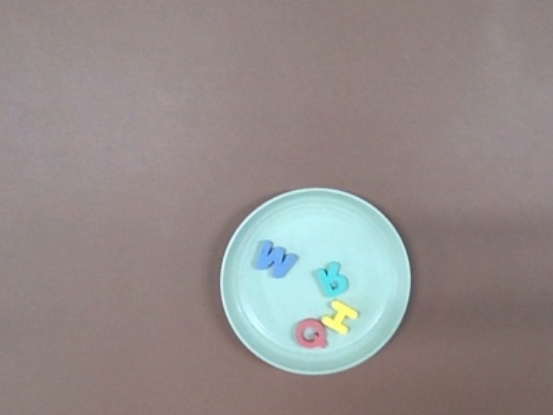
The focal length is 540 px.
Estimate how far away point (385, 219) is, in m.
0.549
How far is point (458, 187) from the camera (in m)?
0.576
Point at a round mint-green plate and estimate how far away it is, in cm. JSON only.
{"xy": [328, 227], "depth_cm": 57.0}
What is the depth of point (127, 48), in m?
0.521
